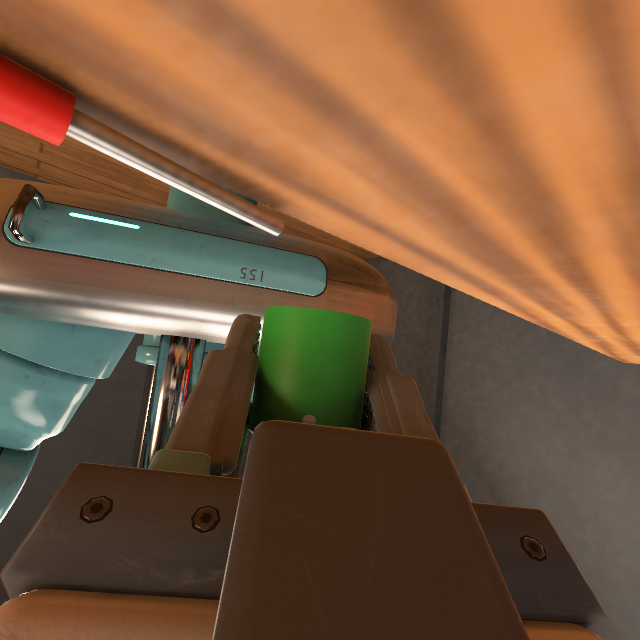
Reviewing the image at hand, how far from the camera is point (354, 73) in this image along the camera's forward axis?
11.9 centimetres

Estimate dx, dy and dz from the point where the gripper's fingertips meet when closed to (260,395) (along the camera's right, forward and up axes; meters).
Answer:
(-0.014, -0.041, -0.011)

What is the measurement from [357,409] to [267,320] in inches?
1.68

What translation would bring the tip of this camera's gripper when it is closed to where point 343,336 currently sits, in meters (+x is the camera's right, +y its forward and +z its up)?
(0.013, -0.044, 0.008)

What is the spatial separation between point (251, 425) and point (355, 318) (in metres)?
0.05

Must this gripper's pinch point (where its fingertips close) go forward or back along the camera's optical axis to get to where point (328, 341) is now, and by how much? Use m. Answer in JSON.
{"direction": "back", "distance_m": 0.045}

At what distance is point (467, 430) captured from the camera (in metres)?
2.29

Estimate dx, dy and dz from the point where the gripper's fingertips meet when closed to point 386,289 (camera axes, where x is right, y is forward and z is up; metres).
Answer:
(0.076, 0.223, 0.046)

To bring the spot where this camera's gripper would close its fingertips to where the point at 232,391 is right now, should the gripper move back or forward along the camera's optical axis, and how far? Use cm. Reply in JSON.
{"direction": "back", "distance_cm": 5.3}

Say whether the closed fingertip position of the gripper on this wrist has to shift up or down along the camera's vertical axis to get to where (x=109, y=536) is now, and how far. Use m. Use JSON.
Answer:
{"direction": "down", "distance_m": 0.020}

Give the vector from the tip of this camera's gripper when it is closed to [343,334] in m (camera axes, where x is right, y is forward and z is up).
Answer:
(0.013, -0.044, 0.009)

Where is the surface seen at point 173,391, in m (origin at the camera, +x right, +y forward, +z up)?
(-0.163, 0.396, -0.080)

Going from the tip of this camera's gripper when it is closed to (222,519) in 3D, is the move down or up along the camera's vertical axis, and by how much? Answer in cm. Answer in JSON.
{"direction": "down", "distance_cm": 2.1}

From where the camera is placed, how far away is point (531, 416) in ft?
6.67

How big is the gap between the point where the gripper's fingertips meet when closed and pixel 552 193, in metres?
0.15

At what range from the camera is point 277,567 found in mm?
36

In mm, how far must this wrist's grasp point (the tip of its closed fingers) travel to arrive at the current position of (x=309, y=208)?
114

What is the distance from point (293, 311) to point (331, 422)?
0.04 m

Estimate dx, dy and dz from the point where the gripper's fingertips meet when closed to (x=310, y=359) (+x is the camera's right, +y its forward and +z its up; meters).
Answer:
(0.002, -0.046, 0.001)

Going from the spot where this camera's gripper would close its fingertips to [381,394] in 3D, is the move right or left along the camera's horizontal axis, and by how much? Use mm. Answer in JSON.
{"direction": "right", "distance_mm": 25}
